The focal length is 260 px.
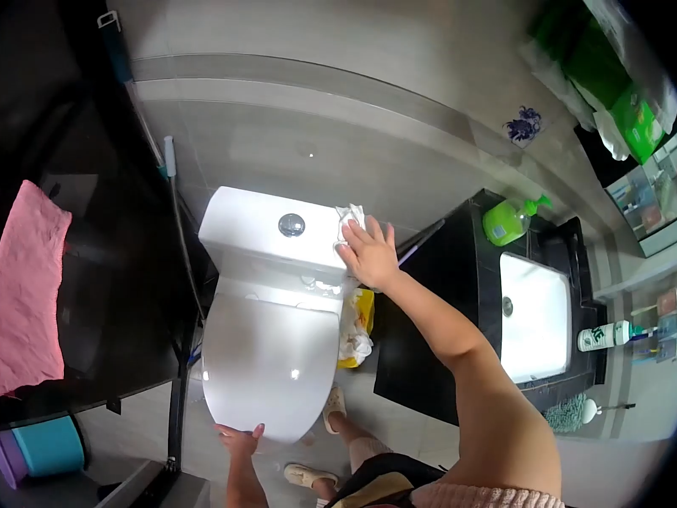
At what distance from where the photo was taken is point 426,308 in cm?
43.1

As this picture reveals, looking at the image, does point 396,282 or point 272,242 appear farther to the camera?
point 272,242

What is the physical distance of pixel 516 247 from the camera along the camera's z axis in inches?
21.95

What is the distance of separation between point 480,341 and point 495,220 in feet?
0.883

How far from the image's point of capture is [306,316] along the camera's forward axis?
737 mm

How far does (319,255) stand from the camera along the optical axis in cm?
55.4

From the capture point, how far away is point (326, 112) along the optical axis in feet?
1.185

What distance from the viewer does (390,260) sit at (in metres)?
0.506

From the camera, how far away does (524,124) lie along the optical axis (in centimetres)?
30.9

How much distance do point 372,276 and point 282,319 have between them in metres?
0.349

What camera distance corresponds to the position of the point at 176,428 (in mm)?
823

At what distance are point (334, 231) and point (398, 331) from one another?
1.534 ft

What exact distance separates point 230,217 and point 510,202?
60.3cm

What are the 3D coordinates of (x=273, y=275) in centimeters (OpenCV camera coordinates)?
(-19.9, 6.4, 77.9)

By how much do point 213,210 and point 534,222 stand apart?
79.3cm

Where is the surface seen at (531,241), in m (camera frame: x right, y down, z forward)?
(0.527, -0.037, 0.564)

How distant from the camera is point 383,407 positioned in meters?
1.092

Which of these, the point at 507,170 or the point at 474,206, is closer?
the point at 507,170

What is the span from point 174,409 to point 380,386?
91.0 cm

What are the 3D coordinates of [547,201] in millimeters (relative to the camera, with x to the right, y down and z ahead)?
(418, -105, 385)
